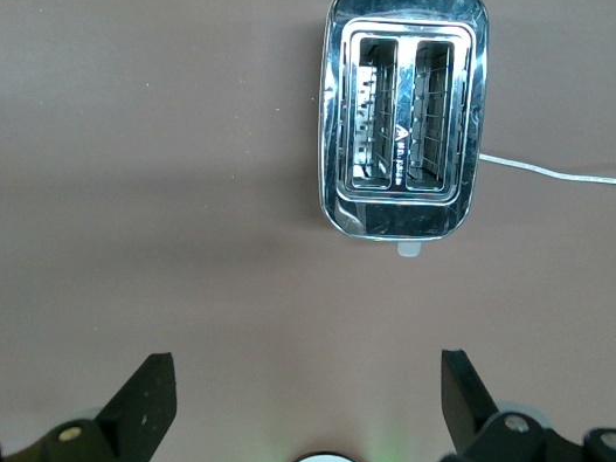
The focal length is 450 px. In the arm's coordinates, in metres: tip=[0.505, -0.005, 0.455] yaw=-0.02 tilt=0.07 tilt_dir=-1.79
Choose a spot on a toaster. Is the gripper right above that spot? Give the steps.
Toaster: at (402, 105)
Going straight down, the gripper lands at: (328, 202)
Offset right in the picture ≈ 0.070 m
Offset up in the picture ≈ 0.091 m
Picture right, in the arm's axes = (cos(yaw), sin(yaw)) = (cos(-0.02), sin(-0.02)) = (1.000, -0.020)
Picture up, in the arm's axes = (-sin(yaw), cos(yaw)) = (0.020, 1.000)
Move = offset right × picture right + offset up × picture up = 0.070 × (1.000, -0.020) + 0.091 × (0.020, 1.000) = (0.072, 0.090) m
New position = tip + move = (0.505, -0.005) + (0.072, 0.090) = (0.577, 0.085) m
Length of the move = √(0.072² + 0.090²) = 0.115 m
Lined up (within 0.02 m)? 0.115 ≥ 0.02, so no
